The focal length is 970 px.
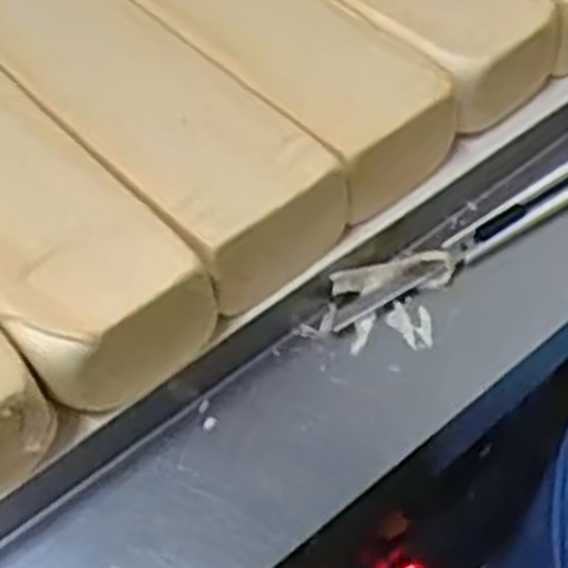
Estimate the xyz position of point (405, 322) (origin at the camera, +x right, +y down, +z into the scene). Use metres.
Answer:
(0.054, 0.017, 0.432)

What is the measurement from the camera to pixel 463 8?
0.493 m

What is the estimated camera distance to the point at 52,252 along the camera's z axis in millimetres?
410

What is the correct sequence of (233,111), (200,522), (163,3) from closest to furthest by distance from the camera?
(200,522)
(233,111)
(163,3)

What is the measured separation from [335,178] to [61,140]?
0.126 meters

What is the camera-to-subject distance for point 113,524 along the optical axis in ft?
1.265

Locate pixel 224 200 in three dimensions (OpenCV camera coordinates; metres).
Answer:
(-0.025, -0.036, 0.421)

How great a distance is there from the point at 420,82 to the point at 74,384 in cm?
21.3

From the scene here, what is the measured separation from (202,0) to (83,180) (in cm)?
13.5

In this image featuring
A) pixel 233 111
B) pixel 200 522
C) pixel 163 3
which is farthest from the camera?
pixel 163 3

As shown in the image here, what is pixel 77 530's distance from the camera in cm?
38.6

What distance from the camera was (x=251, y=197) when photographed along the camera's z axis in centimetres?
42.1

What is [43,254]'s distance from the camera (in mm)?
410

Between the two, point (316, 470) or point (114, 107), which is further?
point (114, 107)

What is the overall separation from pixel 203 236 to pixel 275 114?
0.261ft

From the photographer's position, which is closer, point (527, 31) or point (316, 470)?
point (316, 470)

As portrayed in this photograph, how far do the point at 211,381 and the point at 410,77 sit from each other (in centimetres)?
17.4

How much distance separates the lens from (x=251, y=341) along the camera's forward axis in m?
0.434

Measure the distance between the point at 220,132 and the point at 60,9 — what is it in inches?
5.08

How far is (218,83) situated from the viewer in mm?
473

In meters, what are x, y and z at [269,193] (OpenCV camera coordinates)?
(-0.006, -0.039, 0.423)

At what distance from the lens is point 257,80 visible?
47.1 centimetres

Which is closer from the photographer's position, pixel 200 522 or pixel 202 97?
pixel 200 522
